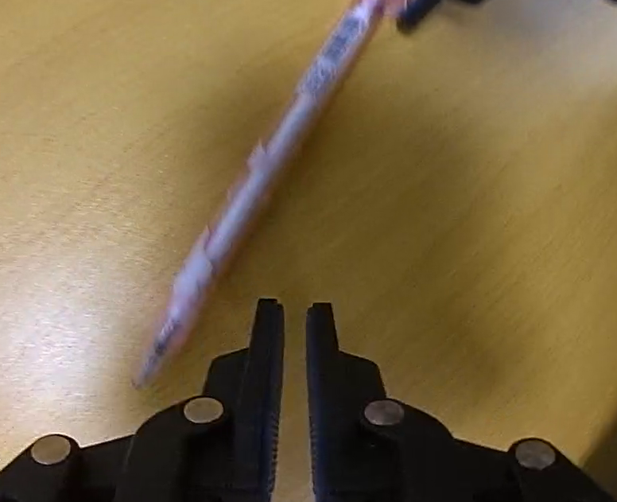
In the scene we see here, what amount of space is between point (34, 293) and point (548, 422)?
0.198 m

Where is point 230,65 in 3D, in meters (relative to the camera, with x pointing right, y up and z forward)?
(-0.026, 0.061, 0.151)

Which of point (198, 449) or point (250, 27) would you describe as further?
point (250, 27)

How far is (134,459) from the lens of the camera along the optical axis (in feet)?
0.222

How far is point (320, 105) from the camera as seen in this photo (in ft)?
0.506

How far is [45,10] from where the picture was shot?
0.137 m

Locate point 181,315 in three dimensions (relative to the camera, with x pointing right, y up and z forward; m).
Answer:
(-0.039, -0.020, 0.146)

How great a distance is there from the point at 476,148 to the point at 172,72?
0.365 ft

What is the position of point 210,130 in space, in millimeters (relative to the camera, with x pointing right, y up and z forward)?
(-31, 38, 150)

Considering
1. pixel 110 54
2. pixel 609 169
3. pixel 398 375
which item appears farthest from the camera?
pixel 609 169

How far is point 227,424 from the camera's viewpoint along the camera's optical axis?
0.080 m

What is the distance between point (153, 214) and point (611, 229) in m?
0.185

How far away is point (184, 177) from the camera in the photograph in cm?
14.8

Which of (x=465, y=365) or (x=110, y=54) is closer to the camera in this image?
(x=110, y=54)

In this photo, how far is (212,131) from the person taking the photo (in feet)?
0.492

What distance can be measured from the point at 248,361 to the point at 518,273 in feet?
0.391

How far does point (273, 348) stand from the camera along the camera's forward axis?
4.04 inches

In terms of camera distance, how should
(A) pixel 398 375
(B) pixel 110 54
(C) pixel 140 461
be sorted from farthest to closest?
(A) pixel 398 375
(B) pixel 110 54
(C) pixel 140 461

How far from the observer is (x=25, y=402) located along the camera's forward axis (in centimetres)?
13.6

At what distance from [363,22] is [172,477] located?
151 millimetres

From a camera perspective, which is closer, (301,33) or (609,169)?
(301,33)

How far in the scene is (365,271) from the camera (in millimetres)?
160
